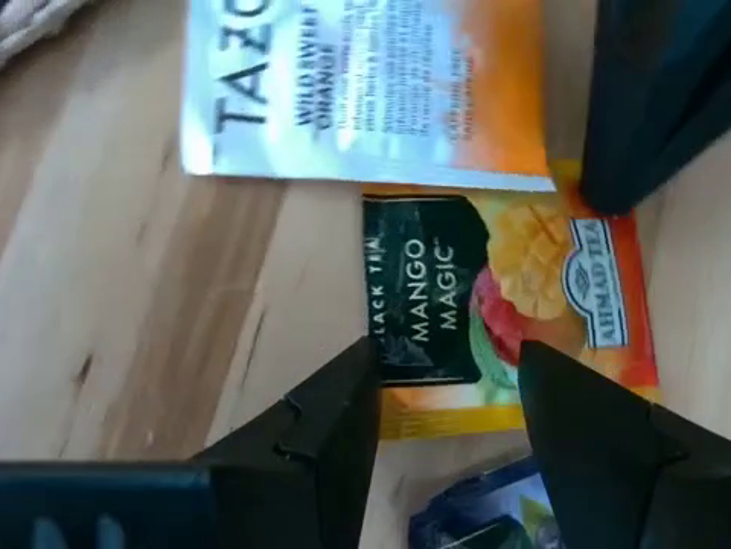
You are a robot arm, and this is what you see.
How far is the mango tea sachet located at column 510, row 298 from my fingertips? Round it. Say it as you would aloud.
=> two centimetres
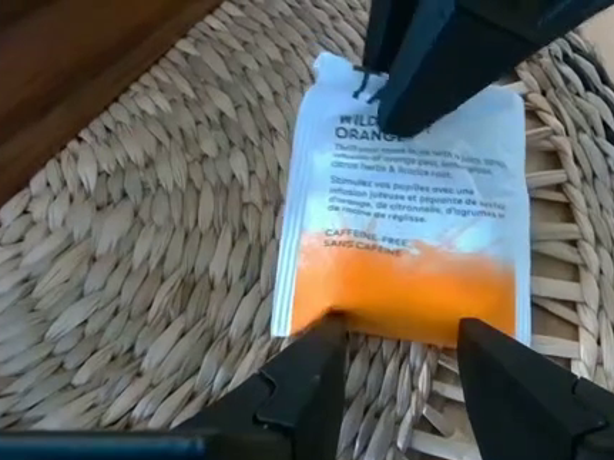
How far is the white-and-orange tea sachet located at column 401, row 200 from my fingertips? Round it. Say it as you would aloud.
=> four centimetres
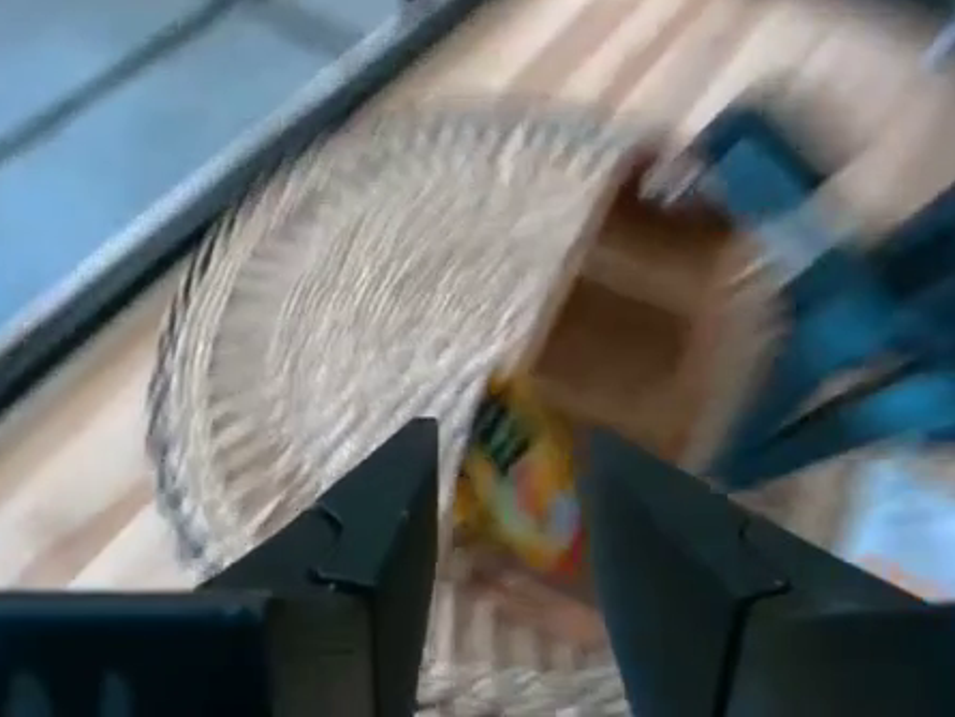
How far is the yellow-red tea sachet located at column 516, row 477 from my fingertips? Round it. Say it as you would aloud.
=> seventeen centimetres
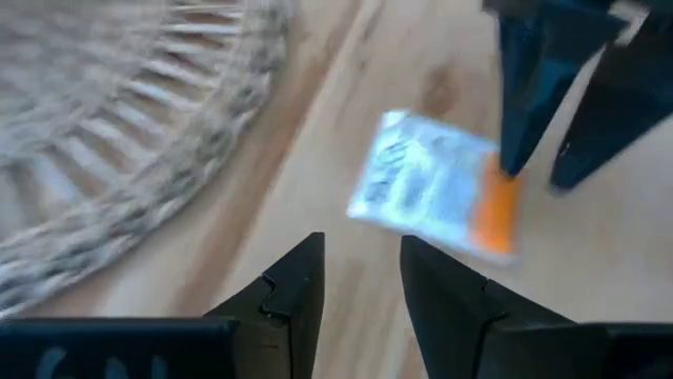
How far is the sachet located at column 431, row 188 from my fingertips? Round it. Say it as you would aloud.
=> eight centimetres
